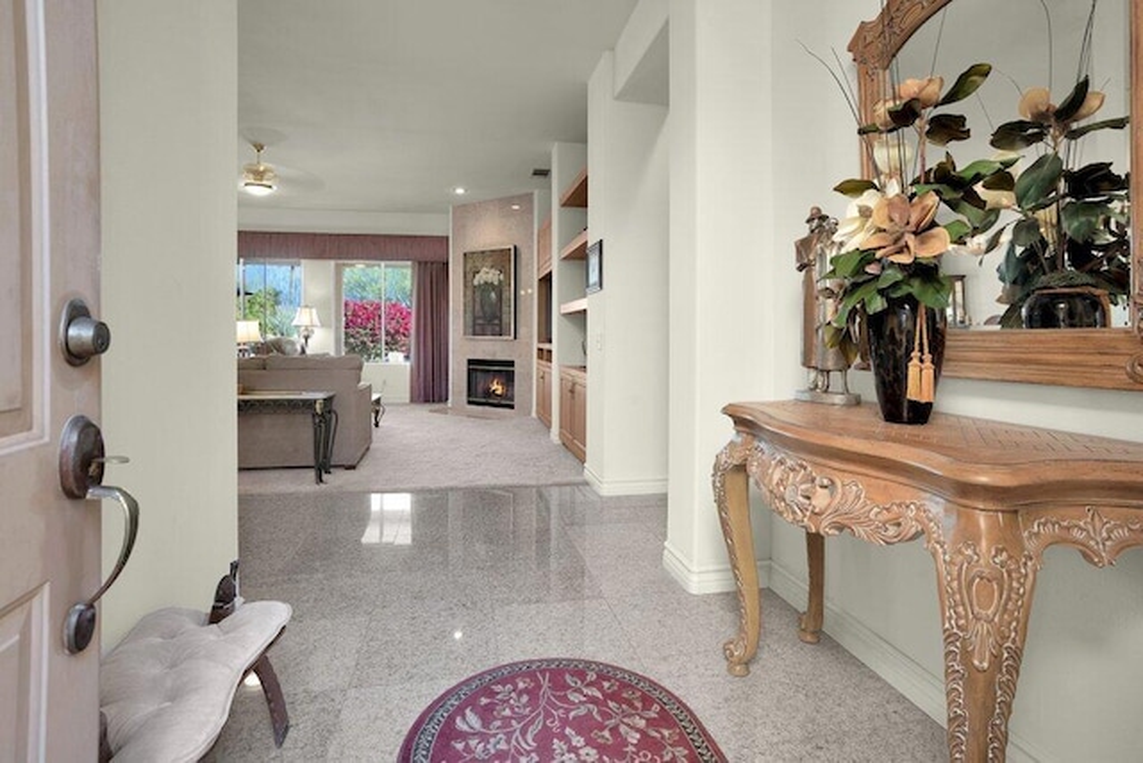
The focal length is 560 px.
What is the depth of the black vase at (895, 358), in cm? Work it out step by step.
Edges: (906, 296), (905, 424)
True size ≈ 30.5 cm
Apparent size = √((906 − 905)² + (424 − 296)²) = 128 px
Depth = focal length × true size / apparent size = 560 × 30.5 / 128 = 133.4 cm
